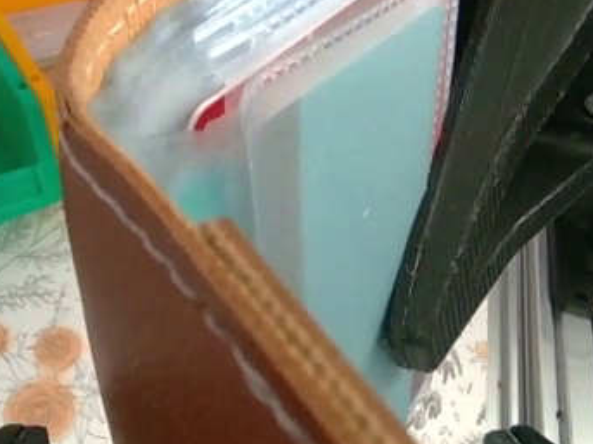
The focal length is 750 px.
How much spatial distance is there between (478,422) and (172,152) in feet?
1.471

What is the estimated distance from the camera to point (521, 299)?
21.63 inches

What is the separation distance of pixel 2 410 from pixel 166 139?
39.5 centimetres

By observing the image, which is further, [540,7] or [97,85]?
[540,7]

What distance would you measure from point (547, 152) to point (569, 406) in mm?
410

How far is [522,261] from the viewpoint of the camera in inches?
22.54

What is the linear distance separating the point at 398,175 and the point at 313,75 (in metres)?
0.027

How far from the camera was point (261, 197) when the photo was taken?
0.083 metres

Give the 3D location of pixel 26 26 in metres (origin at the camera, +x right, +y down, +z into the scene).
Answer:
(-0.202, -0.146, 0.545)

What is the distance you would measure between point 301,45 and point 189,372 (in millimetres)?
36

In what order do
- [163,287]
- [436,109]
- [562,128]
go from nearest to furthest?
1. [163,287]
2. [436,109]
3. [562,128]

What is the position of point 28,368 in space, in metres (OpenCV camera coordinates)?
(-0.159, 0.087, 0.436)

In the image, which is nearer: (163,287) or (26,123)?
(163,287)

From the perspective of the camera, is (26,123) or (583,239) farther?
(583,239)

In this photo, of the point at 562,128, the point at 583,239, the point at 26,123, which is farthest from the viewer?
the point at 583,239

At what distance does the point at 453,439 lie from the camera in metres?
0.471

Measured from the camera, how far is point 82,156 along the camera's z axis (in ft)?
0.216

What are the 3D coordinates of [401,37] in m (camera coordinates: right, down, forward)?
(0.013, -0.023, 0.092)

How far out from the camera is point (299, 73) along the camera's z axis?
0.080 metres

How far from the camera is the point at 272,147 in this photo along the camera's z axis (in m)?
0.082

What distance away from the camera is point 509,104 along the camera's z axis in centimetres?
11.1

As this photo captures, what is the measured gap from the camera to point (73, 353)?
0.448 m

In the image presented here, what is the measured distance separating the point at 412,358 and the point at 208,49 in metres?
0.064
